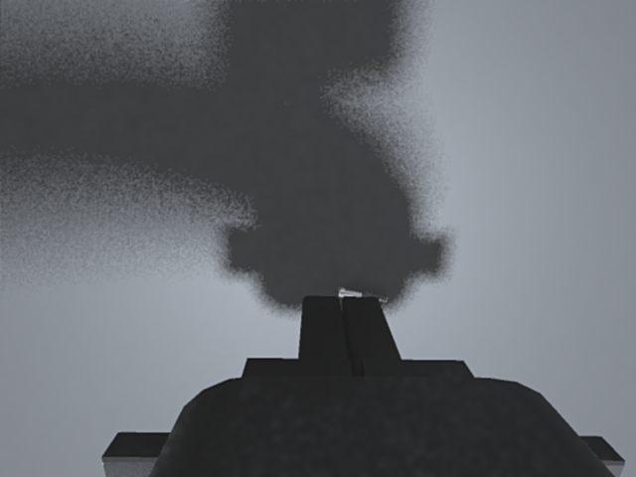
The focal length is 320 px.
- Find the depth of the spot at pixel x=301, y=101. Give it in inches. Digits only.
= 4.6
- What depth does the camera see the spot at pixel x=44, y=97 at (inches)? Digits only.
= 4.6
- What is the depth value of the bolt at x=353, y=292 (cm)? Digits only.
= 13.9
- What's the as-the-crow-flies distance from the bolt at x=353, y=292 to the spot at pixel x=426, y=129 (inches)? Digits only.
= 2.9
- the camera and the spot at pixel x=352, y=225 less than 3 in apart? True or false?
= False.
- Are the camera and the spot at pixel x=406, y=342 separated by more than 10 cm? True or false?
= True.
